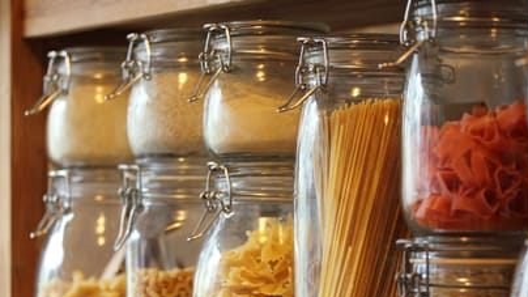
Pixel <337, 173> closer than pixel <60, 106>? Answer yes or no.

yes

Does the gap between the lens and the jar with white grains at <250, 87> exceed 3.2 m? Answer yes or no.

no

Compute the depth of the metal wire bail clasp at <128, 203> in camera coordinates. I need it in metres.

1.65 m

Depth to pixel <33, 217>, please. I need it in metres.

1.76 m

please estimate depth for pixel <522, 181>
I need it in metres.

1.33 m

